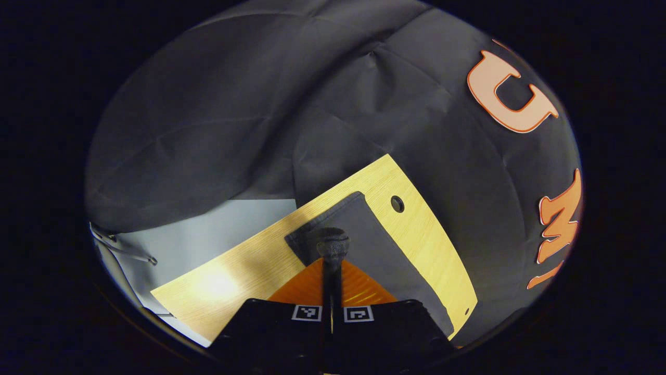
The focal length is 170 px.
depth reading for pixel (285, 234) = 11 inches
pixel (413, 258) z distance from camera = 16 inches
farther of pixel (301, 245) and pixel (230, 250) = pixel (301, 245)
pixel (381, 235) depth from viewpoint = 15 inches
